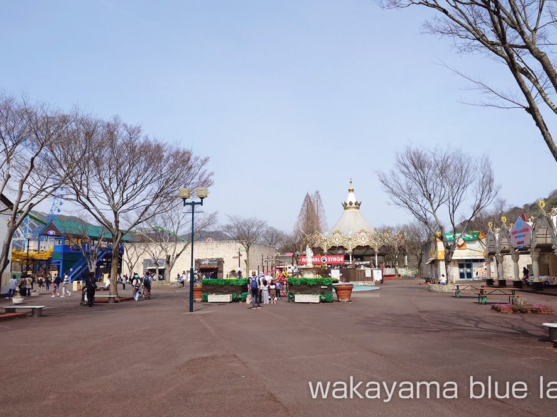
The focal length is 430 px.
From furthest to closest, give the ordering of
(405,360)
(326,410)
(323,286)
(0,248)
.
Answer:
(0,248)
(323,286)
(405,360)
(326,410)

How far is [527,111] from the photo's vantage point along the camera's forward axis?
30.0 feet

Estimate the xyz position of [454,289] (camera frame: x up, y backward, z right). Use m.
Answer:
(-5.54, -29.30, 12.02)

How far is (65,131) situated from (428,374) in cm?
1730

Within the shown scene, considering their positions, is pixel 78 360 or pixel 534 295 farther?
pixel 534 295

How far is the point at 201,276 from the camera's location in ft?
181

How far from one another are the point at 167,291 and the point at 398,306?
23.8 m

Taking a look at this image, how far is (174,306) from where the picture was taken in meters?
20.8

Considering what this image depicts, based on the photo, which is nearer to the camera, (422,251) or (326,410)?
(326,410)

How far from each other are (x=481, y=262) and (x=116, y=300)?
4156cm

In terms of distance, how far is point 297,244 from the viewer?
6819 cm

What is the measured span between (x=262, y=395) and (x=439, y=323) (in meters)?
8.81

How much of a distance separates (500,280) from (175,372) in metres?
34.4

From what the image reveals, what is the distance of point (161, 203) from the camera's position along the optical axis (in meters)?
25.3

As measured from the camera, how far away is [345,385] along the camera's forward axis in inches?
242

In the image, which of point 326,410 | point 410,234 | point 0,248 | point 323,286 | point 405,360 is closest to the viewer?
point 326,410

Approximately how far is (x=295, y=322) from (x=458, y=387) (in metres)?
8.14

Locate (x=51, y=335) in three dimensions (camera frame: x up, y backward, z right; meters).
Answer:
(-3.44, -11.55, -6.13)

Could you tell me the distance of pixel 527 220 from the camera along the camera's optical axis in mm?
31138

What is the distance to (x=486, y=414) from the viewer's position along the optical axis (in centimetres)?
494

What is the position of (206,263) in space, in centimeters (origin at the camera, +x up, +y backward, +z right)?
(-769, -5952, -1003)

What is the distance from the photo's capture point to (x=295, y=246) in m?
67.6

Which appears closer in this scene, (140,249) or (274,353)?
(274,353)
